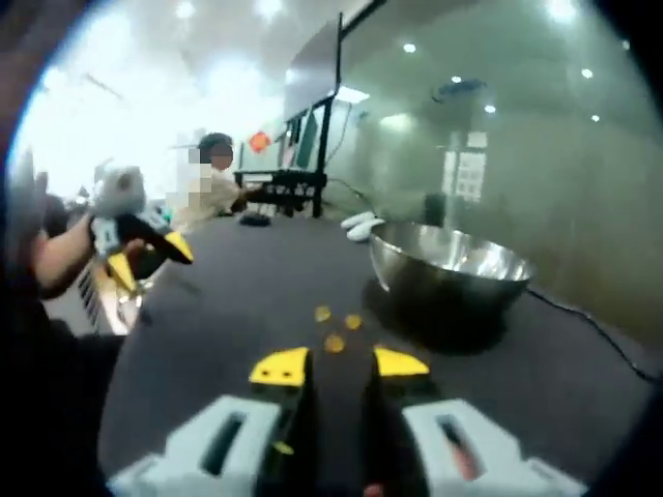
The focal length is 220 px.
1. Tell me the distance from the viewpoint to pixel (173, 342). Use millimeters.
140 millimeters
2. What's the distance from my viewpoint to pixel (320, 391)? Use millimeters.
132 millimeters
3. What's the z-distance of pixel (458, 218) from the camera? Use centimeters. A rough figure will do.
60 centimeters
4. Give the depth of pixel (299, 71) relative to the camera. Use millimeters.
748 millimeters
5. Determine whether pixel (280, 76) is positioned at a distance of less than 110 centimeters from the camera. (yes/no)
no
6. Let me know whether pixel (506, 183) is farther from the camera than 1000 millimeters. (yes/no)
no
